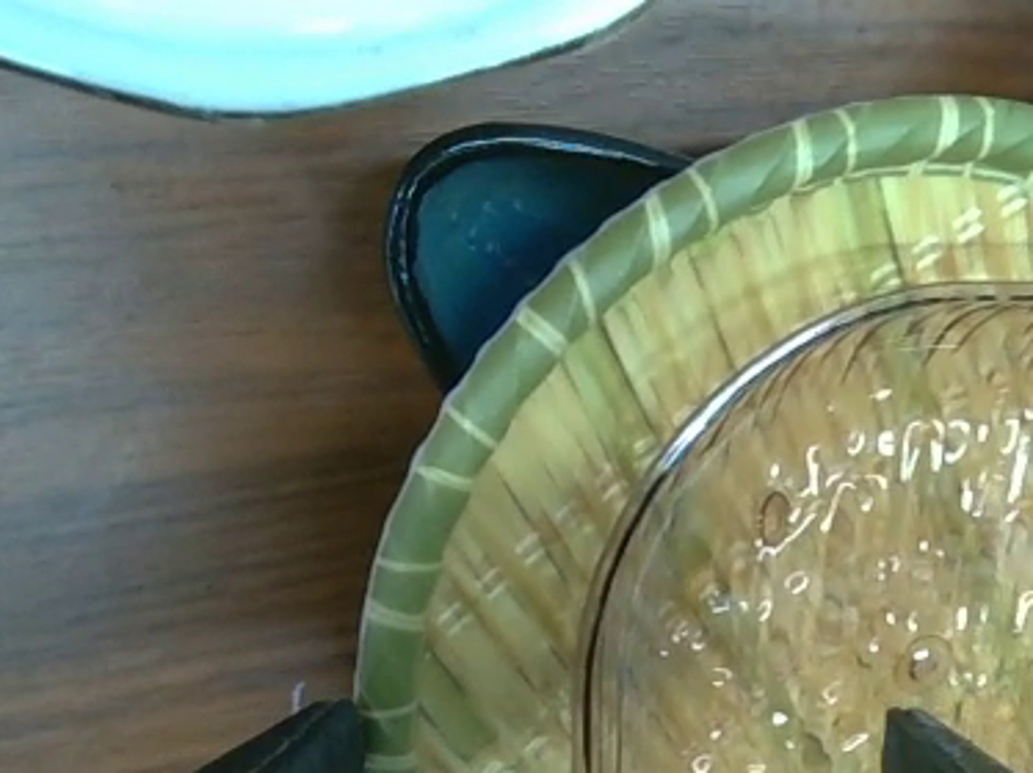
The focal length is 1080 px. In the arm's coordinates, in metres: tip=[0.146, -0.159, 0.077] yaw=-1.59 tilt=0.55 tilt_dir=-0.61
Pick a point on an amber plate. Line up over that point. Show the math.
Amber plate: at (885, 570)
Going straight down, the gripper lands at: (586, 665)
Error right in the image ≈ 0.058 m
Error up in the image ≈ 0.003 m
Image right, in the arm's axes = (cos(yaw), sin(yaw)) = (cos(-1.59), sin(-1.59)) = (-0.019, -1.000)
Image up, in the arm's axes = (-sin(yaw), cos(yaw)) = (1.000, -0.019)
Move = error right × image right + error up × image up = 0.058 × (-0.019, -1.000) + 0.003 × (1.000, -0.019) = (0.002, -0.058) m
Target = tip + move = (0.146, -0.159) + (0.002, -0.058) = (0.148, -0.217) m
Length of the move = √(0.002² + (-0.058)²) = 0.058 m
Lined up to begin with (within 0.02 m)? 0.058 ≥ 0.02, so no
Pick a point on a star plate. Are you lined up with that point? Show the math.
Star plate: at (504, 205)
Going straight down, the gripper lands at: (586, 665)
Error right in the image ≈ -0.007 m
Error up in the image ≈ 0.067 m
Image right, in the arm's axes = (cos(yaw), sin(yaw)) = (cos(-1.59), sin(-1.59)) = (-0.019, -1.000)
Image up, in the arm's axes = (-sin(yaw), cos(yaw)) = (1.000, -0.019)
Move = error right × image right + error up × image up = -0.007 × (-0.019, -1.000) + 0.067 × (1.000, -0.019) = (0.067, 0.006) m
Target = tip + move = (0.146, -0.159) + (0.067, 0.006) = (0.213, -0.153) m
Length of the move = √(0.067² + 0.006²) = 0.067 m
Lined up (within 0.02 m)? 0.067 ≥ 0.02, so no
